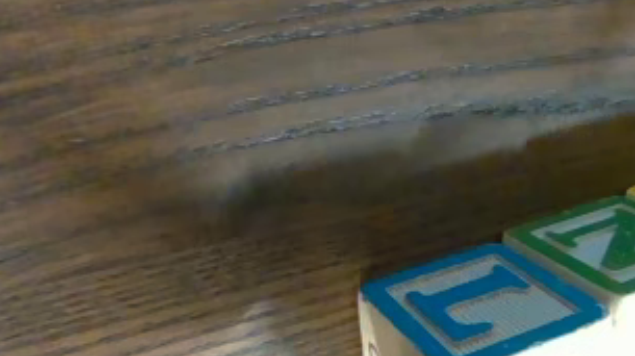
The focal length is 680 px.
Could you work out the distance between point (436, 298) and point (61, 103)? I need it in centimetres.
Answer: 6.1 centimetres.
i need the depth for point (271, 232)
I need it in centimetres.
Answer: 10.6 centimetres.
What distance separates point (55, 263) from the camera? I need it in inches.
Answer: 3.8 inches.
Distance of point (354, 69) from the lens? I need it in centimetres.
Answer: 10.4 centimetres.
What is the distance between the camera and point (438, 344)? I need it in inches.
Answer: 3.7 inches.
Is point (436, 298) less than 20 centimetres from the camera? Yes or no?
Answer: Yes.
